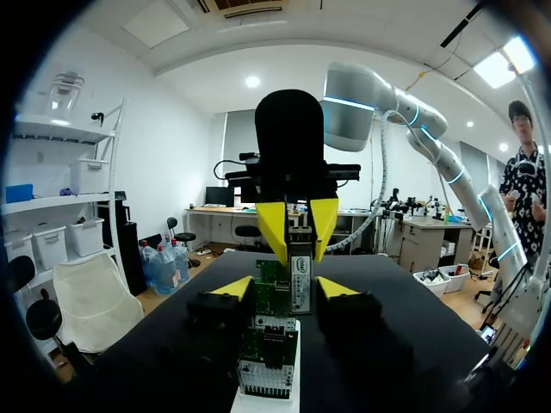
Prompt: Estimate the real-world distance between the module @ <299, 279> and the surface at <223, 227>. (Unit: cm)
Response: 341.6

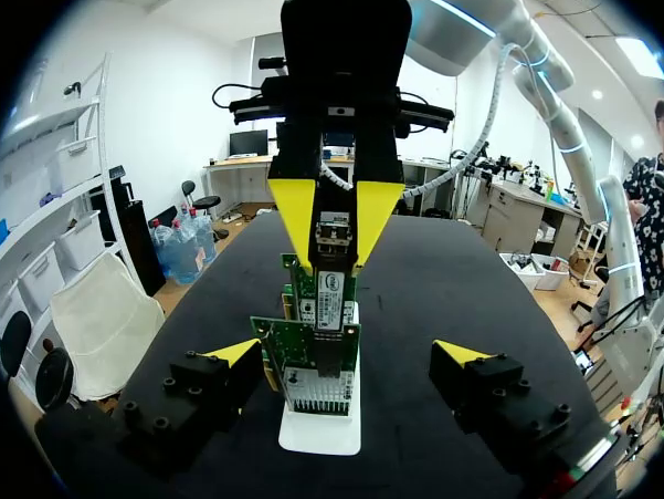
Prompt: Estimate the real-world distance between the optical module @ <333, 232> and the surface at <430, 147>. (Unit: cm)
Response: 306.1

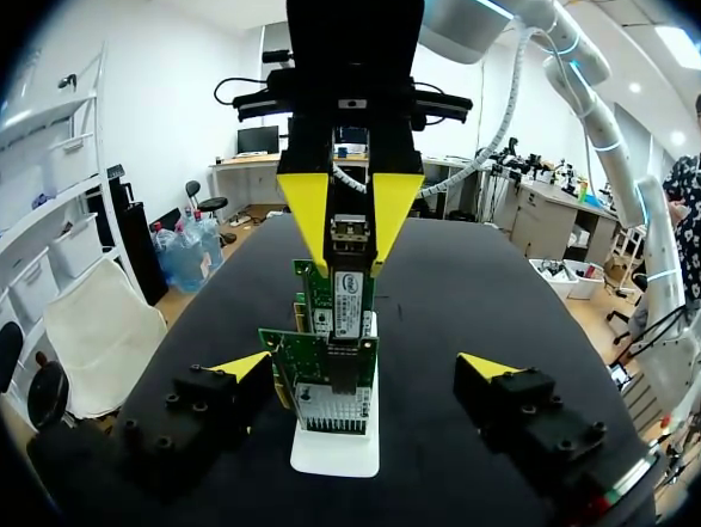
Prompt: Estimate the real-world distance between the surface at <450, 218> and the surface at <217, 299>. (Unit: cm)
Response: 260.0

